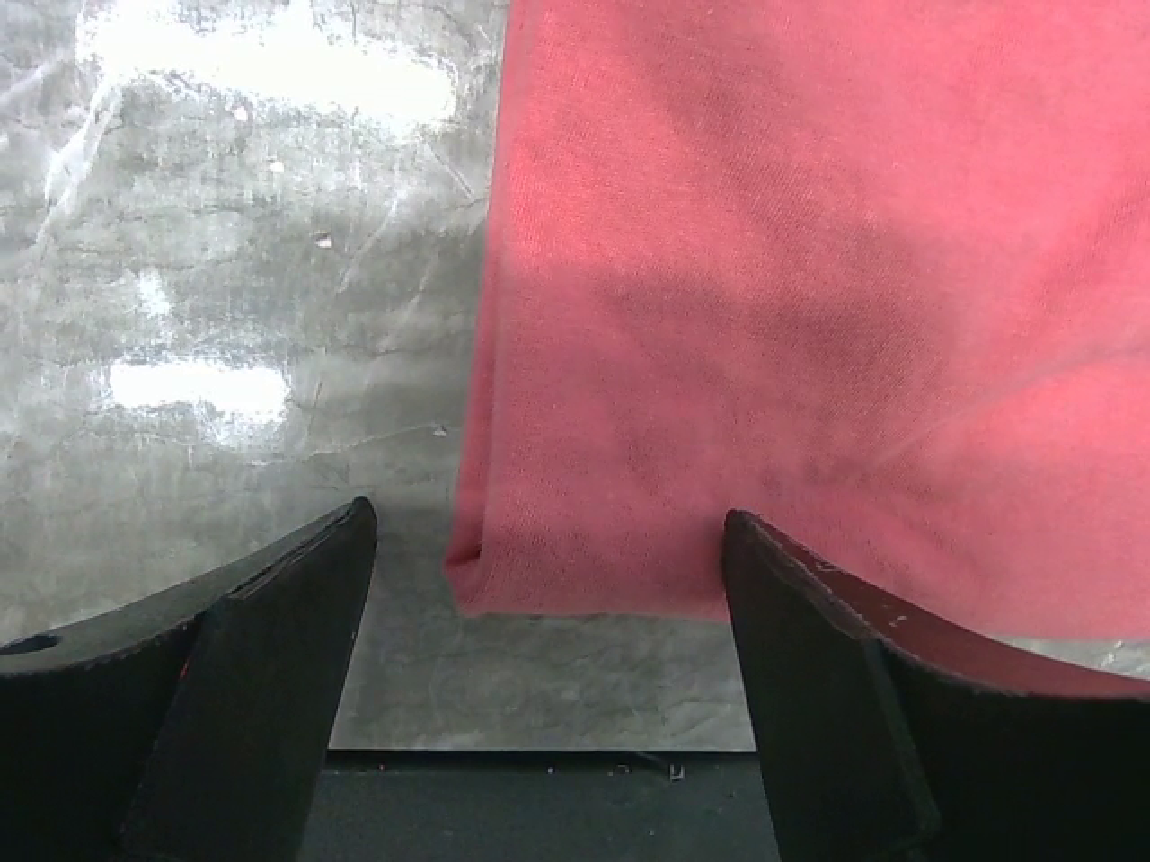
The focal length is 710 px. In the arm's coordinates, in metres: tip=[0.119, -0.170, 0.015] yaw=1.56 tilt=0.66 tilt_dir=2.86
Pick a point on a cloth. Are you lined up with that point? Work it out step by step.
Cloth: pixel (816, 279)
Where the gripper would land if lowered vertically: (544, 519)
Gap right in the image ≈ 0.054 m
Gap up in the image ≈ 0.050 m
Image right, in the arm's axes = (cos(yaw), sin(yaw)) = (cos(1.56), sin(1.56)) = (0.011, 1.000)
Image up, in the arm's axes = (-sin(yaw), cos(yaw)) = (-1.000, 0.011)
Move = gap right * image right + gap up * image up = 0.054 * (0.011, 1.000) + 0.050 * (-1.000, 0.011) = (-0.049, 0.055) m
Target = tip + move = (0.119, -0.170) + (-0.049, 0.055) = (0.070, -0.115) m
Length of the move = sqrt((-0.049)^2 + 0.055^2) = 0.074 m
Lined up (within 0.02 m)? 0.074 >= 0.02, so no
